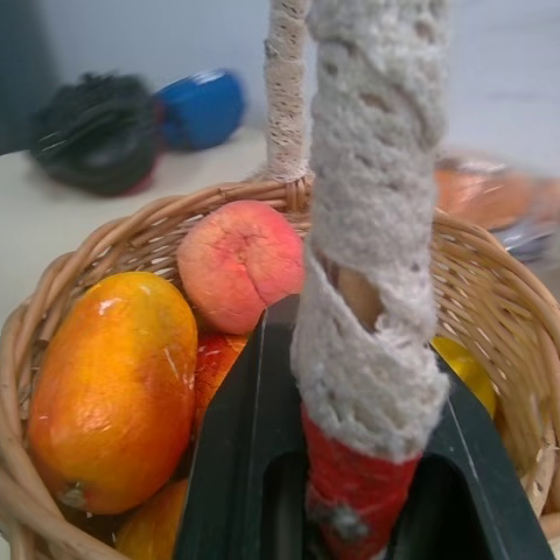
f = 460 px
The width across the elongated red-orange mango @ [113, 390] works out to 6cm.
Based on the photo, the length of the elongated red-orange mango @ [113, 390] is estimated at 9cm.
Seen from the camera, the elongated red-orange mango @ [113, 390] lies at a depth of 15cm.
